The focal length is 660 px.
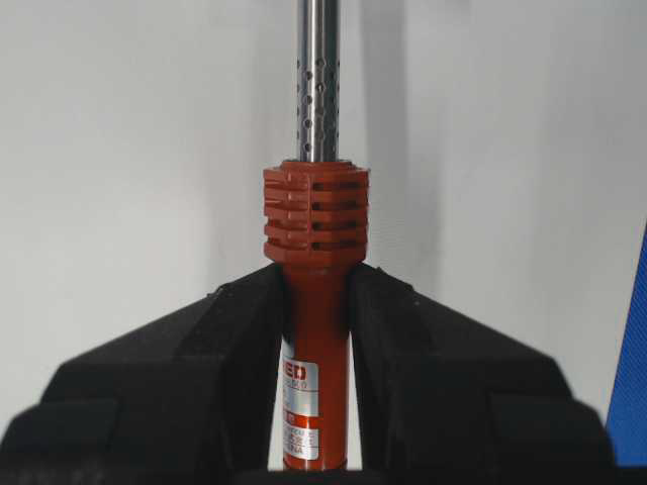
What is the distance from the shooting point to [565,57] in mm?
195

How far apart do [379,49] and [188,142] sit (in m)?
0.061

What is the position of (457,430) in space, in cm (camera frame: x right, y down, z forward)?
(1.5, 2.0, 7.2)

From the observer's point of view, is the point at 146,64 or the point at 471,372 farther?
the point at 146,64

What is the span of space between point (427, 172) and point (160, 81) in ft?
0.271

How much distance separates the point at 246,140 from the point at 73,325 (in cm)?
7.9

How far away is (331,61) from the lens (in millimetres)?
149

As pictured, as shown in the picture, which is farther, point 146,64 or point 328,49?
point 146,64

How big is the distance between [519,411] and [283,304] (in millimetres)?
85

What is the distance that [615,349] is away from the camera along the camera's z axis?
237 millimetres

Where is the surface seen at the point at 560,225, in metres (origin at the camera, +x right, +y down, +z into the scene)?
(0.079, -0.009, 0.216)

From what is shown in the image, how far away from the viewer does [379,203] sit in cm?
20.3

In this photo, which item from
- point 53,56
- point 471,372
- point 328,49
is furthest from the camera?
point 53,56

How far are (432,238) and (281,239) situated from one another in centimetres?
7.3

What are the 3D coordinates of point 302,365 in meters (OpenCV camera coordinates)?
(-0.004, 0.026, 0.153)

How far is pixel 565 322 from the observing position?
230mm

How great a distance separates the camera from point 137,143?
0.611ft

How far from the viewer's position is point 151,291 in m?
0.202

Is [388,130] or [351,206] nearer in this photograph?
[351,206]

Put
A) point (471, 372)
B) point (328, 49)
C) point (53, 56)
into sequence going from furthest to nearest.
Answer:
point (53, 56) → point (328, 49) → point (471, 372)

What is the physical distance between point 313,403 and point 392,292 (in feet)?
0.155

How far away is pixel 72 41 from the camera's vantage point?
17.4cm

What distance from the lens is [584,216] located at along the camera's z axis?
0.709 ft
